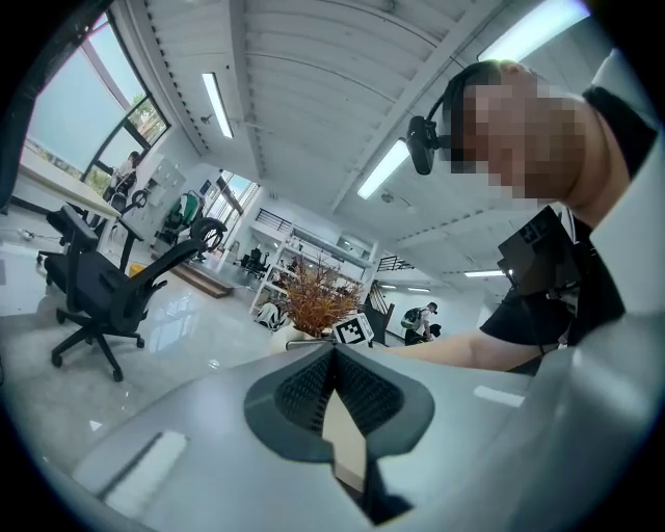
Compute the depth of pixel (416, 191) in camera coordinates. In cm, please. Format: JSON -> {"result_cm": 219}
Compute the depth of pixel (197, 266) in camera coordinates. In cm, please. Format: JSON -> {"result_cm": 284}
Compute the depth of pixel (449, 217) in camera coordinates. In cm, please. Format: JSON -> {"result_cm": 231}
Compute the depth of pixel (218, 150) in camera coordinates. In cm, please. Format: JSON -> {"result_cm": 277}
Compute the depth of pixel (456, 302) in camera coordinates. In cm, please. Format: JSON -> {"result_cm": 421}
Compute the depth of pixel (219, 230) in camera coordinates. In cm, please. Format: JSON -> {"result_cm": 74}
